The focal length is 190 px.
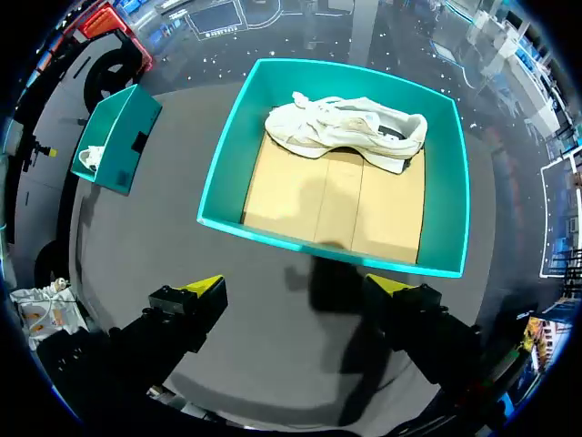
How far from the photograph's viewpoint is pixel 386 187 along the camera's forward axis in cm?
33.8

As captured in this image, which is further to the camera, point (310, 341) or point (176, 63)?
point (176, 63)

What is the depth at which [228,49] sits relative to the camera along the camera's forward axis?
395 millimetres

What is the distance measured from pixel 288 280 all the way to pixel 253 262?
0.08 metres

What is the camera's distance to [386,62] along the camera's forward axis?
384 millimetres

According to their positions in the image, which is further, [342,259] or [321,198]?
[321,198]

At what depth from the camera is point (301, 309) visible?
12.97 inches

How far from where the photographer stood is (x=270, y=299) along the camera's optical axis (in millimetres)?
339

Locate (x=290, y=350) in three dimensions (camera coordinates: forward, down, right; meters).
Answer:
(0.318, 0.284, -0.005)

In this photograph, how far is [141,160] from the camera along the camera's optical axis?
17.09 inches

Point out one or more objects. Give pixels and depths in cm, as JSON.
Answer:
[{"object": "shoe", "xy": [346, 133], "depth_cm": 27.0}]

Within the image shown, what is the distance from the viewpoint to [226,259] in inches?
14.18

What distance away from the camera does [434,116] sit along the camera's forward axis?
272 millimetres

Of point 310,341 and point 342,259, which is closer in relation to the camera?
point 342,259

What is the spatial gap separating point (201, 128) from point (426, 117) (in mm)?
520

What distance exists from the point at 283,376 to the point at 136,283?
0.45m

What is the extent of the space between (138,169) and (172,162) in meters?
0.15

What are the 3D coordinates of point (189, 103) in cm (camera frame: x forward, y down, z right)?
(44.4, -31.4, -30.3)
